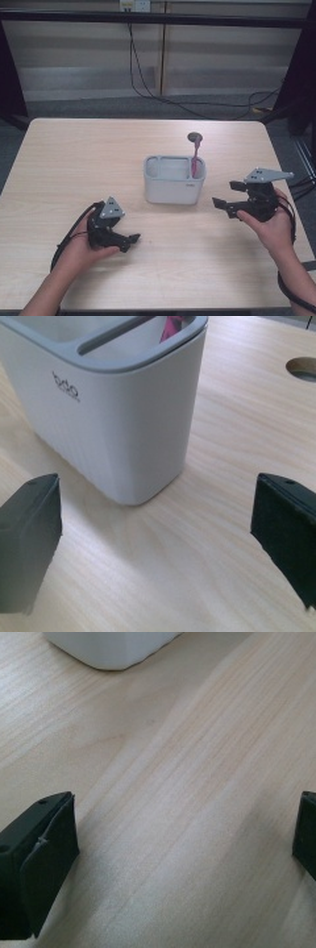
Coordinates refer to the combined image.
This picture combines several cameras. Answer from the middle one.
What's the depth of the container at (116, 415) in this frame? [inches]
It's 5.3 in away.
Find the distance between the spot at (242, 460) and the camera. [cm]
It's about 23.7 cm away.
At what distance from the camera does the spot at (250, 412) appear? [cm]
About 27.4 cm.
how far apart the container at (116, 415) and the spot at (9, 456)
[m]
roughly 0.151 m
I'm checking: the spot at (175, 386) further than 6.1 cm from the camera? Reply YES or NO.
YES
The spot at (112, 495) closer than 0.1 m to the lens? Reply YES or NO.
NO
